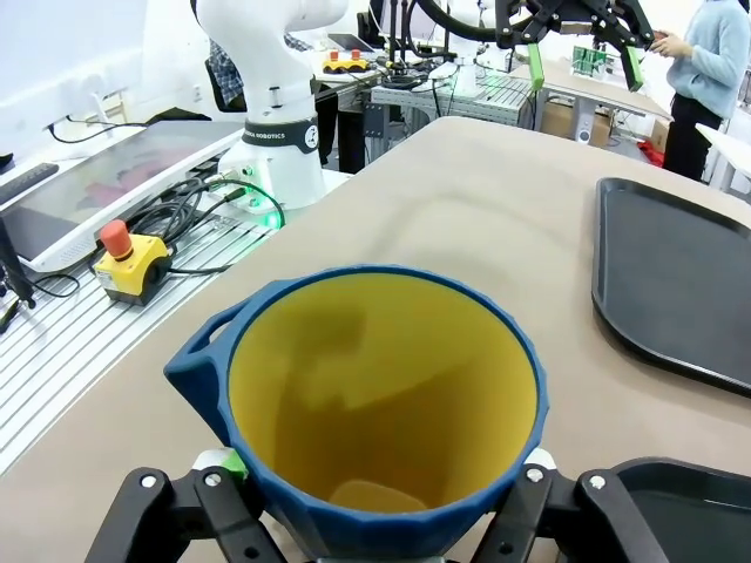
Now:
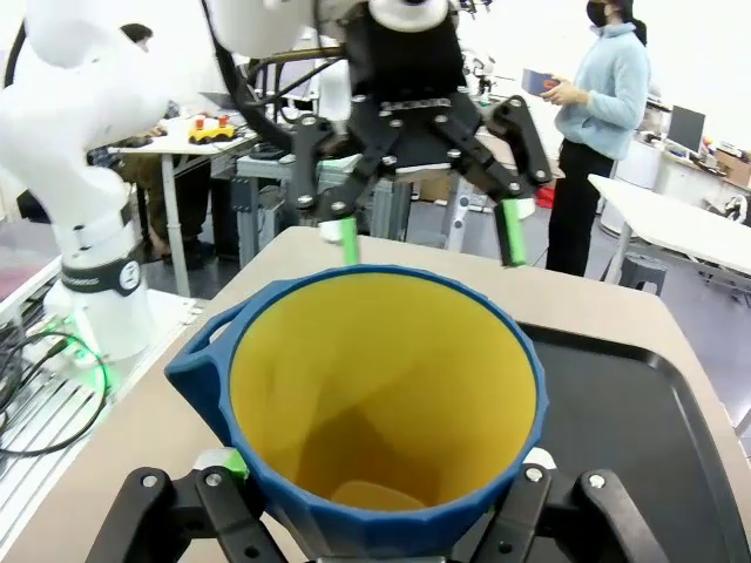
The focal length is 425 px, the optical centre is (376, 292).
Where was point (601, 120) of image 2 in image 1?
[707, 76]
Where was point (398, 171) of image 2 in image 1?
[562, 24]
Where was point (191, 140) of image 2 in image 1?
[326, 69]
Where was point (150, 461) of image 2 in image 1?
[360, 222]
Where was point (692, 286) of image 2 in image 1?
out of view
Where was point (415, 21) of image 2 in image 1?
out of view
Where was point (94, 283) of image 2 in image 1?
[280, 137]
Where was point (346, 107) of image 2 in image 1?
[475, 44]
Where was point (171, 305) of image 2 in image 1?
[336, 175]
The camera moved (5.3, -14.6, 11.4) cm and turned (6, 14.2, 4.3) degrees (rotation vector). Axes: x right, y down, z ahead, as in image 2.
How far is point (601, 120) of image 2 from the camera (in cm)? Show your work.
Match in image 1: (707, 76)
Lens distortion: too large to triangulate
Depth ≈ 132.5 cm
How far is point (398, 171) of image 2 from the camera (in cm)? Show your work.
Match in image 1: (562, 24)
Lens distortion: too large to triangulate
Depth ≈ 23.5 cm
